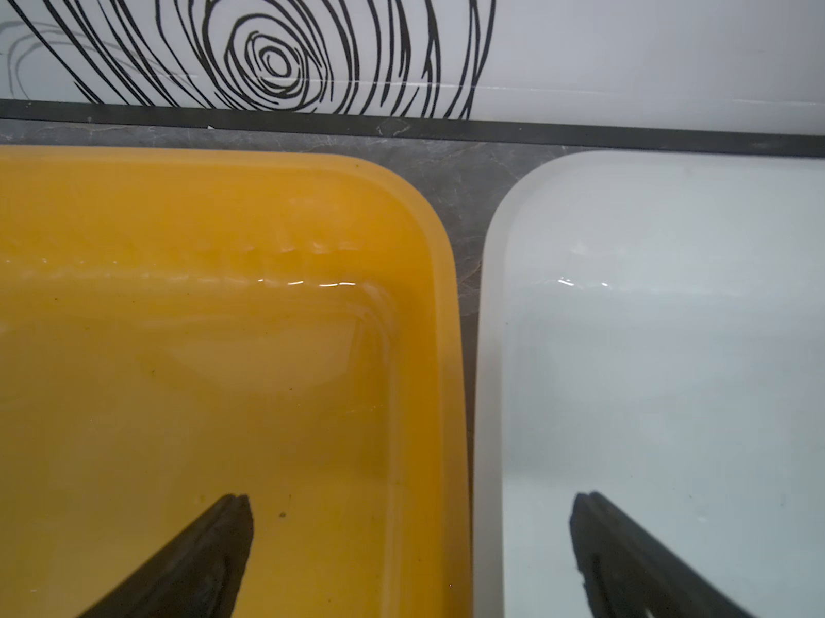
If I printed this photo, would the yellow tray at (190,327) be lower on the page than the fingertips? No.
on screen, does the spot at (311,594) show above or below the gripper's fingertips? Below.
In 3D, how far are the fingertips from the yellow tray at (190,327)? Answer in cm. About 15.2 cm.
